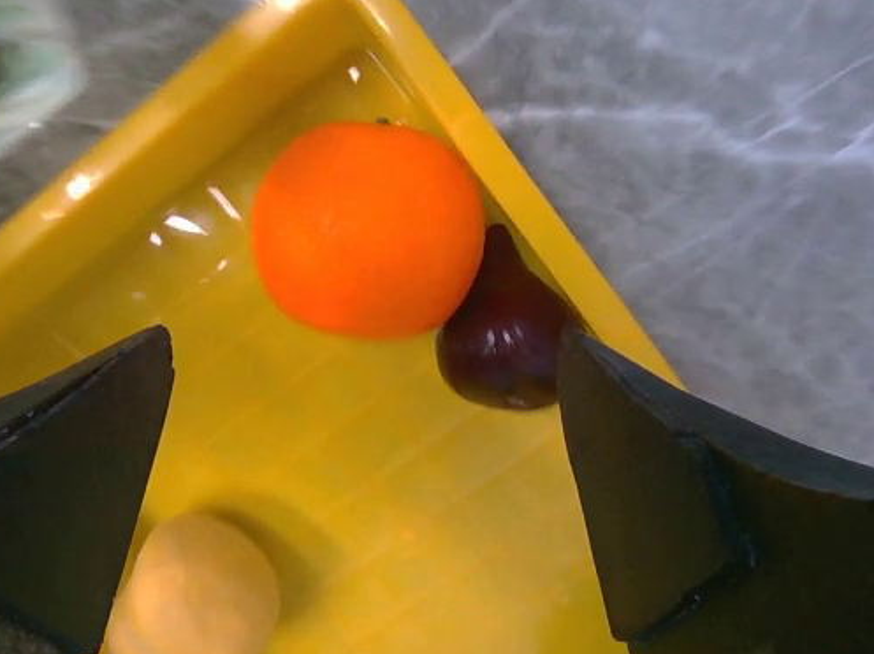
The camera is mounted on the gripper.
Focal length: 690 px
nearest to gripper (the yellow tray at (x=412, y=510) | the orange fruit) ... the orange fruit
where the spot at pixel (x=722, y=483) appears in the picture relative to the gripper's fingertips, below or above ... below
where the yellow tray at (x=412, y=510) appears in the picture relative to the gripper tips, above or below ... below
